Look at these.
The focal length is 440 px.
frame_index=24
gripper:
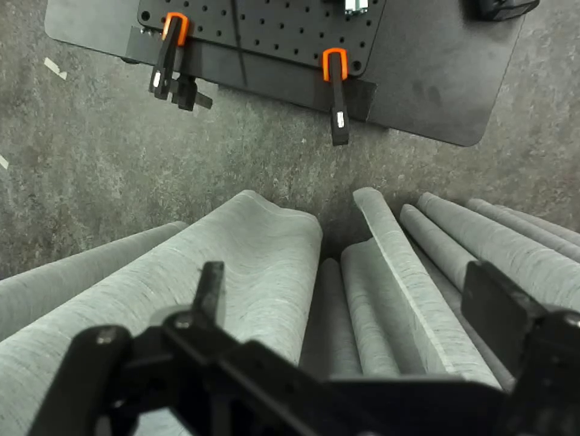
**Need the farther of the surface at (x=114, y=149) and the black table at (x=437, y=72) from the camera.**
The surface at (x=114, y=149).

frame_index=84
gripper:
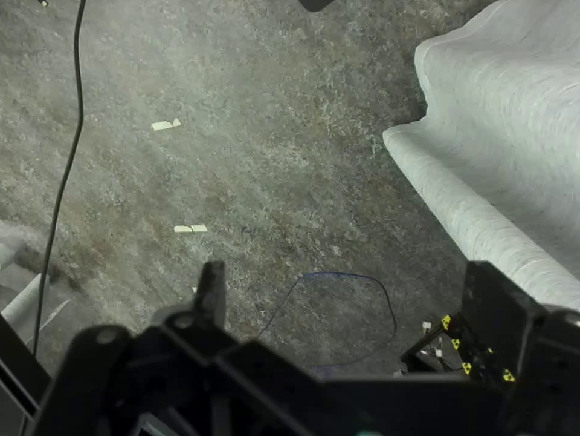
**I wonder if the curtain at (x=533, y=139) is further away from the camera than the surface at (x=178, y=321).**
Yes.

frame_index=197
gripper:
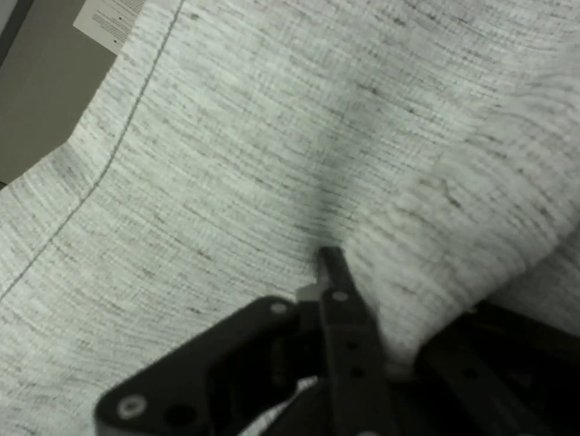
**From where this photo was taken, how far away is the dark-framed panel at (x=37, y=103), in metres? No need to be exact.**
1.5 m.

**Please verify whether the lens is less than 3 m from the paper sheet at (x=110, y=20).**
Yes.

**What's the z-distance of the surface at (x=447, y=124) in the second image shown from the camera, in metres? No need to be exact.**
1.2 m.

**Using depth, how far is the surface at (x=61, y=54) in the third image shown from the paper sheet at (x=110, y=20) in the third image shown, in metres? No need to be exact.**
0.2 m.

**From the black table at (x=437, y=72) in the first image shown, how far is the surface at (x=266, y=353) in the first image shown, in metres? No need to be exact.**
0.5 m.

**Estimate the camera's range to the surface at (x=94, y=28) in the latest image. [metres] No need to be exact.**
1.5 m.

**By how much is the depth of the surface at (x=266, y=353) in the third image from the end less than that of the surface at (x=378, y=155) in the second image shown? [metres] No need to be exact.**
1.4 m.

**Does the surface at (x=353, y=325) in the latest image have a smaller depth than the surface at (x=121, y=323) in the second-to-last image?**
Yes.

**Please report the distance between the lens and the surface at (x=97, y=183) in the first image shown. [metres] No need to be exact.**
1.6 m.

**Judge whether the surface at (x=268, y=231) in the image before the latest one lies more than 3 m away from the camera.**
No.

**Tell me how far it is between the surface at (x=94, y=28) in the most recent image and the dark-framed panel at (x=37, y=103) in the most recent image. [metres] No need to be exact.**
0.3 m.

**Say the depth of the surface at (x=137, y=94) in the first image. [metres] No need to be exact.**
1.5 m.

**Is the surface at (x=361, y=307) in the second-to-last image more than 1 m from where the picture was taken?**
Yes.

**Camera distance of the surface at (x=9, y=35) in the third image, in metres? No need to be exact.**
1.4 m.

